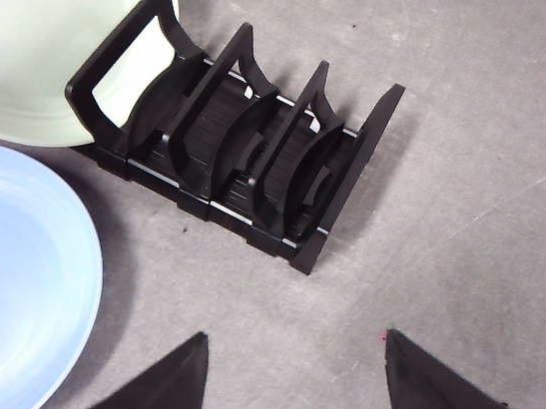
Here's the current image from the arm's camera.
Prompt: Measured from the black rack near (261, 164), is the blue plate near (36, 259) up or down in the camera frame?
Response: down

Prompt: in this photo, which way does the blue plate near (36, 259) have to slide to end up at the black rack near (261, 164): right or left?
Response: right

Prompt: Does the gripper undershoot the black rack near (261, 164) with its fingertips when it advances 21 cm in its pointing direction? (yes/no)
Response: no

